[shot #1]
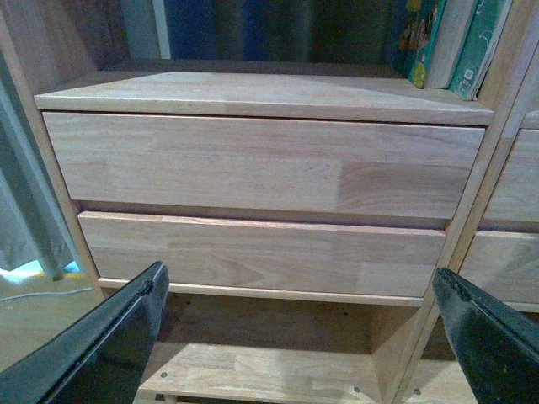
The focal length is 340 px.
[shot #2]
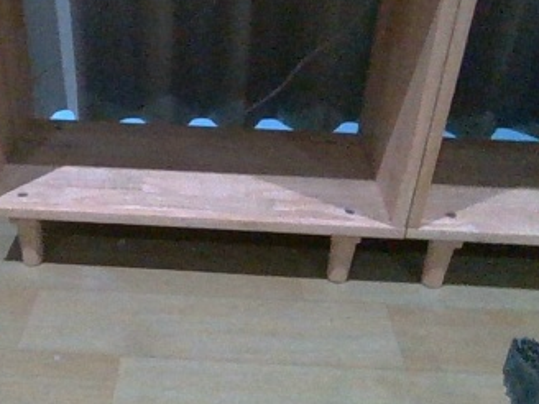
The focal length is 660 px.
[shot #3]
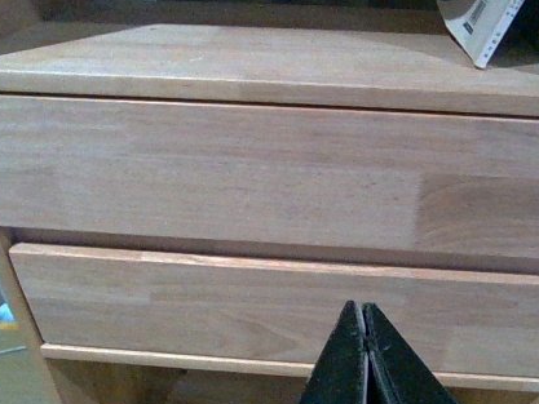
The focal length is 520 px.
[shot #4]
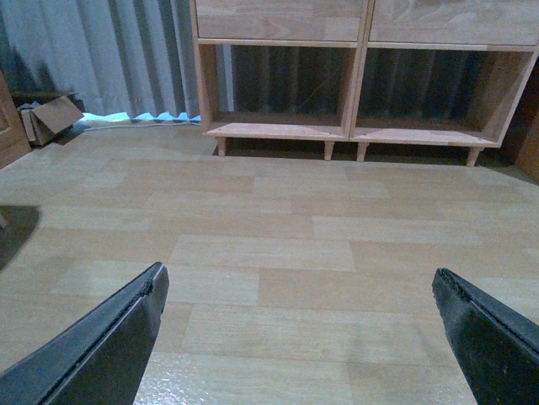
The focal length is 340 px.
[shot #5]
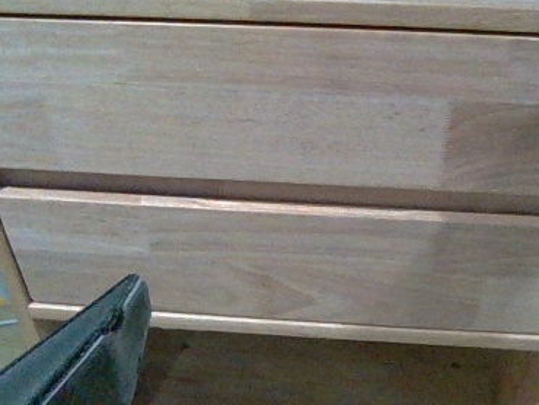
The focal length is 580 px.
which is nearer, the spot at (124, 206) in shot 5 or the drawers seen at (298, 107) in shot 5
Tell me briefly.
I'd say the drawers seen at (298, 107) in shot 5.
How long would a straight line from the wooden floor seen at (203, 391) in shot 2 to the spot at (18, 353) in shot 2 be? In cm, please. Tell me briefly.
It comes to 23.5 cm.
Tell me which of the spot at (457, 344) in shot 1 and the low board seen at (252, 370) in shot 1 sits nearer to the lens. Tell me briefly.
Should be the spot at (457, 344) in shot 1.
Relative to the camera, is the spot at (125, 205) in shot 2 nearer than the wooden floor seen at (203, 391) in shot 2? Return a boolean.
False
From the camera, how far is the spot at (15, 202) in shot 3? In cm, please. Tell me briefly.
About 48.7 cm from the camera.
